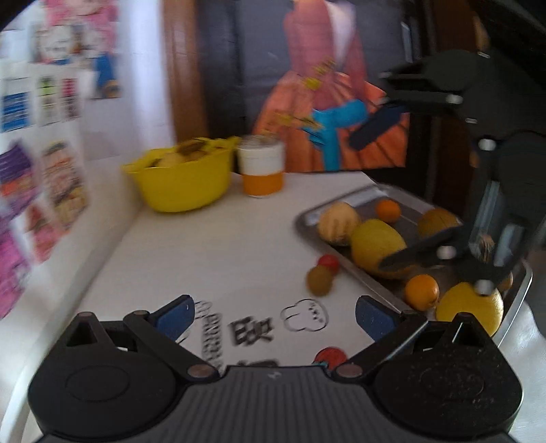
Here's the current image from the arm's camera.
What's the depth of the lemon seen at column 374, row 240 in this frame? 0.231 metres
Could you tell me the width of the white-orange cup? 0.078 metres
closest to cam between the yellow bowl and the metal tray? the metal tray
